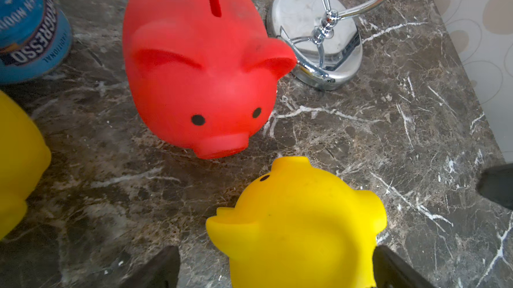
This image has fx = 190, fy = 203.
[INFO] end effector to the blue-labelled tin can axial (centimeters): 9.4
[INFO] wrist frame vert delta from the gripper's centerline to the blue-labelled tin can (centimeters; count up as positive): 8.5
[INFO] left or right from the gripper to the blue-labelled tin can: left
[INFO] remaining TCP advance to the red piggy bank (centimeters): 4.2
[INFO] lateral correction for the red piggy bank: left
